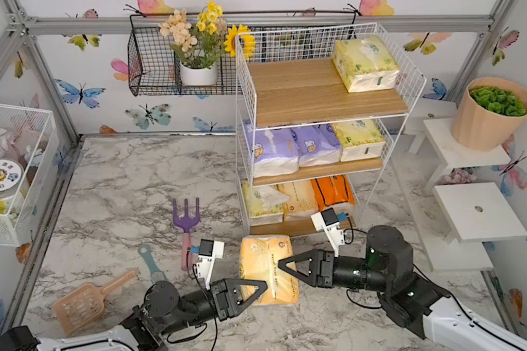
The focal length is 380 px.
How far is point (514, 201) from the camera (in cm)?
90.1
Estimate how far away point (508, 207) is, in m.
0.867
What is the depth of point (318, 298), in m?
0.900
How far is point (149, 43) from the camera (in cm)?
97.2
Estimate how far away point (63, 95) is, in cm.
113.7
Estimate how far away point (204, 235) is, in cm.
100.6
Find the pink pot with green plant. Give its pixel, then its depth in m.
(490, 109), 0.792 m
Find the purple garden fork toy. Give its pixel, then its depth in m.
(186, 222), 1.026 m
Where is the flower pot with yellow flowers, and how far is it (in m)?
(196, 43), 0.867 m
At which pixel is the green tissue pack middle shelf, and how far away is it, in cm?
(365, 140), 80.2 cm
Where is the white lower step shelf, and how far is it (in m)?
(476, 212), 0.863 m
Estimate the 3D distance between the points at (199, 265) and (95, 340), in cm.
21.9
